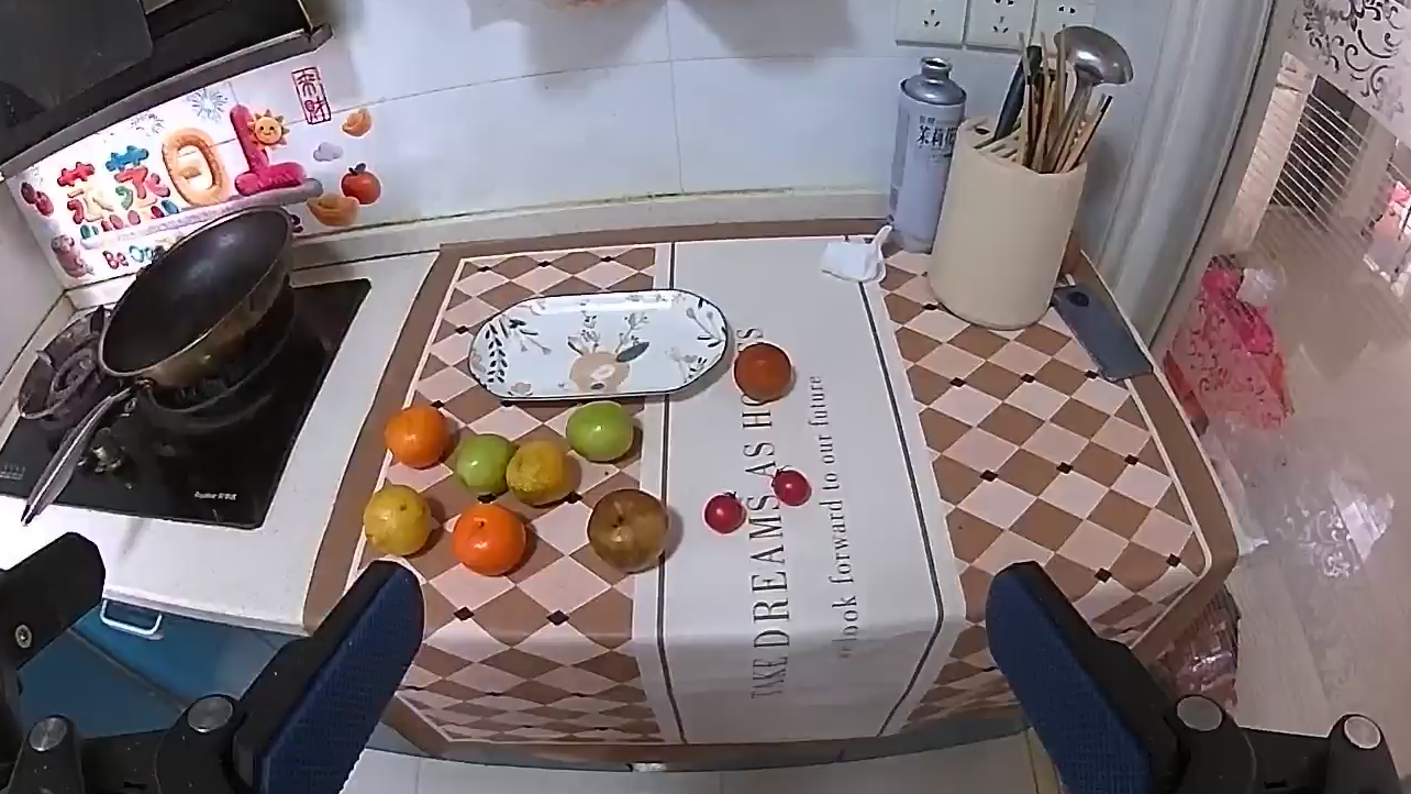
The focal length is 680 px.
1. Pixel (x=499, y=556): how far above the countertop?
1.2 inches
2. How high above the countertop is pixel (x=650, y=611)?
0.0 inches
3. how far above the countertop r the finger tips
15.3 inches
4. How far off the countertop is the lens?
20.0 inches
